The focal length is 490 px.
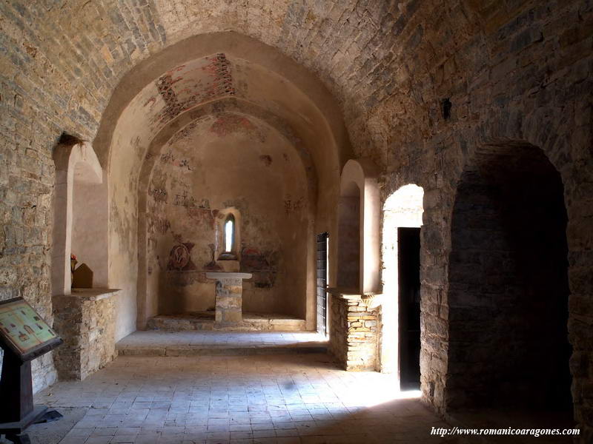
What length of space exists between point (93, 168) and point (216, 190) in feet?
16.3

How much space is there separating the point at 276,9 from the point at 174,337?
6.21 meters

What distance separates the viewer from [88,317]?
21.9 ft

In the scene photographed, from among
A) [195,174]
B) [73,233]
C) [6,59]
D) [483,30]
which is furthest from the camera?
[195,174]

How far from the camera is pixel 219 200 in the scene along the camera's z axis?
1242cm

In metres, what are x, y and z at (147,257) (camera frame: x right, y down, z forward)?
(-3.21, 0.76, 10.48)

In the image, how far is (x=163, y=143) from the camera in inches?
414

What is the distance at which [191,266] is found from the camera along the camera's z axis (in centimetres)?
1209

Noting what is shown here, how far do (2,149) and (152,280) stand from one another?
617cm

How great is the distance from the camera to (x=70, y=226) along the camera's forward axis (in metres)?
6.75

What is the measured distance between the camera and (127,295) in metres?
9.63

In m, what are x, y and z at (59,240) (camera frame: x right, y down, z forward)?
(-3.17, 0.25, 6.53)

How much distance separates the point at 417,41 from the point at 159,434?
4753 millimetres

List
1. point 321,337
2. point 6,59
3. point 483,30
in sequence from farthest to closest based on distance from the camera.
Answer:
point 321,337
point 6,59
point 483,30

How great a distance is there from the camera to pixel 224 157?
12.3 m

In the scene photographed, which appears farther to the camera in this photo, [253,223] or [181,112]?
[253,223]

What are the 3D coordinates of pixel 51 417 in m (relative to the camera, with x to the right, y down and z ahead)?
(-2.50, 2.00, 4.98)

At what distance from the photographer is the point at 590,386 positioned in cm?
314

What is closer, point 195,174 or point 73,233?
point 73,233

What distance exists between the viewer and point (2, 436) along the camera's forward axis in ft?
14.3

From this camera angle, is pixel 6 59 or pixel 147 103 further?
pixel 147 103

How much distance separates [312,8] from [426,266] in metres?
3.66

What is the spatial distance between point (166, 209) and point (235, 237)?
6.27 ft
